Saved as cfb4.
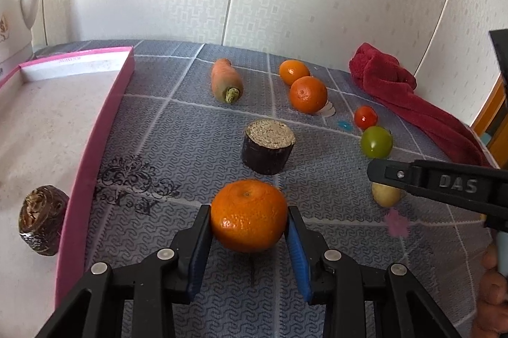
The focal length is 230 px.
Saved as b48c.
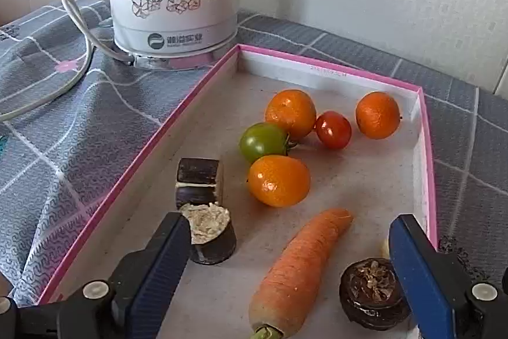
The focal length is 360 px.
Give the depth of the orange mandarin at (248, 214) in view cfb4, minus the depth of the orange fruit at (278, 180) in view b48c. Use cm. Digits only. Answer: -11.8
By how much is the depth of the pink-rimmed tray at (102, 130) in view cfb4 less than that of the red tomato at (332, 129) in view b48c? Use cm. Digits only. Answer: 13.4
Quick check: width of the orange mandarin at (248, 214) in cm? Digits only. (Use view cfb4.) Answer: 3.7
